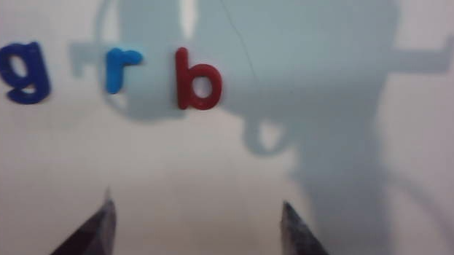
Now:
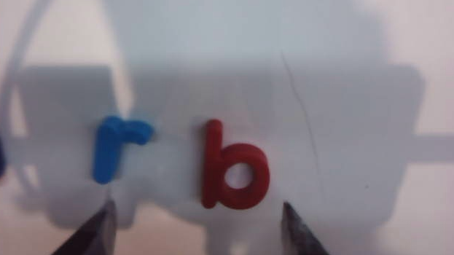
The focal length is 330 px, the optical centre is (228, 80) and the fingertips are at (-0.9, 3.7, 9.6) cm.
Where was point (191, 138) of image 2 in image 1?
[168, 61]
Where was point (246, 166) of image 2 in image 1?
[206, 79]
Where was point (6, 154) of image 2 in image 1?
[51, 77]
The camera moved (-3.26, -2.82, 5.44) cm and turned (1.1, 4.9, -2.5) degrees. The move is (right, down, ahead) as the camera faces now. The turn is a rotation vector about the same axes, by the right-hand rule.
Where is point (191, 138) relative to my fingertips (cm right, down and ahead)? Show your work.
Same point in image 1: (168, 61)
Lens distortion: small
Corrected for the turn = (168, 61) rotated by (-1.1, -4.9, 2.5) degrees = (139, 64)
Shift in y = 64 - 138 = -74 px
Pixels from centre = 64 - 80 = -16 px
Depth = (focal length × move down - pixels from centre × move ahead) / shift = (330 × (-2.82) - (-16) × 5.44) / (-74) = (-930.6 - (-87.04)) / (-74) = -843.56 / (-74) = 11.4 cm
Right of the camera = (x - centre x) × depth / focal length = (191 - 228) × 11.4 / 330 = -1.3 cm
Down from the camera = (y - centre y) × depth / focal length = (138 - 80) × 11.4 / 330 = 2.0 cm
From the fingertips = (right, down, depth) - fingertips = (-1.3, 2.0, 11.4) - (-0.9, 3.7, 9.6) = (-0.4, -1.7, 1.8) cm
Between the fingers? no
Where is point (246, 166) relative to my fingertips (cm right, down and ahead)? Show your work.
Same point in image 1: (206, 79)
Lens distortion: small
Corrected for the turn = (206, 79) rotated by (-1.1, -4.9, 2.5) degrees = (177, 84)
Shift in y = 84 - 166 = -82 px
Pixels from centre = 84 - 80 = 4 px
Depth = (focal length × move down - pixels from centre × move ahead) / shift = (330 × (-2.82) - 4 × 5.44) / (-82) = (-930.6 - 21.76) / (-82) = -952.36 / (-82) = 11.6 cm
Right of the camera = (x - centre x) × depth / focal length = (246 - 228) × 11.6 / 330 = 0.6 cm
Down from the camera = (y - centre y) × depth / focal length = (166 - 80) × 11.6 / 330 = 3.0 cm
From the fingertips = (right, down, depth) - fingertips = (0.6, 3.0, 11.6) - (-0.9, 3.7, 9.6) = (1.5, -0.7, 2.0) cm
Between the fingers? no
